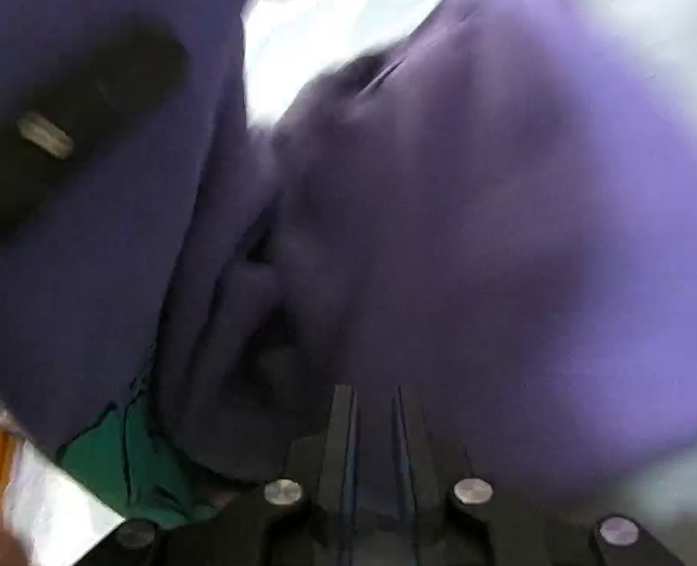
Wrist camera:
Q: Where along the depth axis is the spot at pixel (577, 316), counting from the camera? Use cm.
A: About 12.3 centimetres
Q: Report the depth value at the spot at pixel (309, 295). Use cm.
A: About 16.2 centimetres
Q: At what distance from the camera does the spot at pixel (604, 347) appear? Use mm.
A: About 115 millimetres
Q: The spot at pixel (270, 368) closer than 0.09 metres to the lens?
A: No
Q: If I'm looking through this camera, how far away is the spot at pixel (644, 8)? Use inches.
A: About 6.0 inches
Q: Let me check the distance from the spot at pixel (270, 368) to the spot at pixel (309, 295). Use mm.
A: About 31 millimetres
